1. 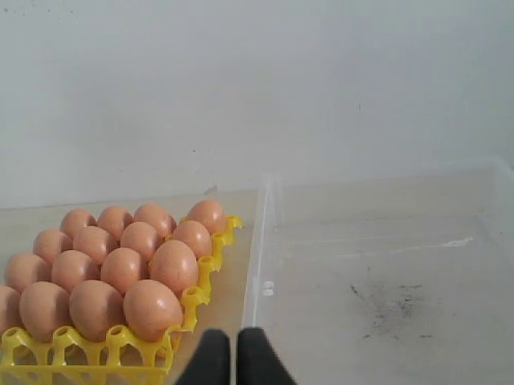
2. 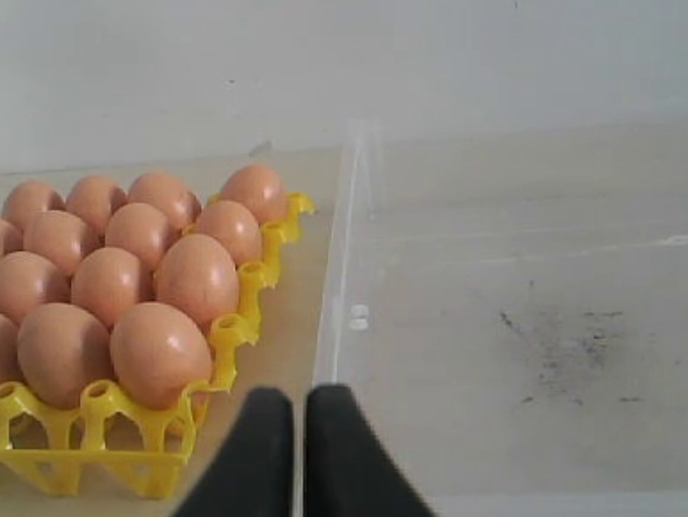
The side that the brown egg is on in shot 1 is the left.
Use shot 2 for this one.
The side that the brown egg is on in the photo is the left.
